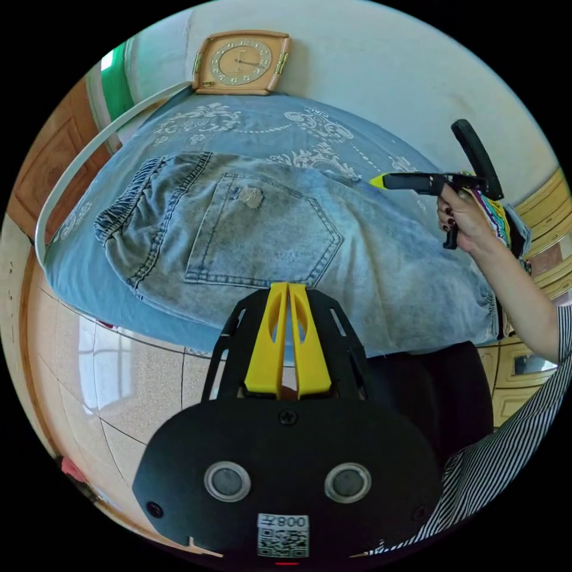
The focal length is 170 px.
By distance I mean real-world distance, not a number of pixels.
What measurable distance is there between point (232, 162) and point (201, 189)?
0.117 meters

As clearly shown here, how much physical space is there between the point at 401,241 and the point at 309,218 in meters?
0.249

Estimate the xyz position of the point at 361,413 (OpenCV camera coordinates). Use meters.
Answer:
(0.026, 0.044, 0.047)

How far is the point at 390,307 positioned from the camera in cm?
29.8

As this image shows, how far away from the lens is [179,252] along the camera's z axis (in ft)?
0.683

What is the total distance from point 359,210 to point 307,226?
0.465 ft

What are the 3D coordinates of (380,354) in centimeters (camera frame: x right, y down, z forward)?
(17.8, 12.2, 28.3)

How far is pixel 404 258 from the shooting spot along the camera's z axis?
0.342 meters

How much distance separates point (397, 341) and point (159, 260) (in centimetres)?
43.9

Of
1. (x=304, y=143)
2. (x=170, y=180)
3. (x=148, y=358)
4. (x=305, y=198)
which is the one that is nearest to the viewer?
(x=170, y=180)

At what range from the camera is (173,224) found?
0.672 feet

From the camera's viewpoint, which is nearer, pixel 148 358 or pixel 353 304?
pixel 353 304

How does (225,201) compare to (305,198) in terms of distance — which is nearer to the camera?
(225,201)

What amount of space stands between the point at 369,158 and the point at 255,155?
43.9cm

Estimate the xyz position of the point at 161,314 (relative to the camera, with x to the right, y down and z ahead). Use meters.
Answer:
(-0.201, 0.036, 0.219)

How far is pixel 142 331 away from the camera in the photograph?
0.705ft

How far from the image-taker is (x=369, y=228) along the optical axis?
32.9cm

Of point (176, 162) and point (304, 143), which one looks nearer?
point (176, 162)

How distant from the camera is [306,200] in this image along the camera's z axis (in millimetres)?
317

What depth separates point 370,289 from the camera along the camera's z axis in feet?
0.929

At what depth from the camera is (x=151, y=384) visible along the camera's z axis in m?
0.699

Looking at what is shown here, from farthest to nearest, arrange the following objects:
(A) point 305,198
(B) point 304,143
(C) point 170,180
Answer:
(B) point 304,143
(A) point 305,198
(C) point 170,180

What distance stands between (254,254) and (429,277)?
1.449 feet
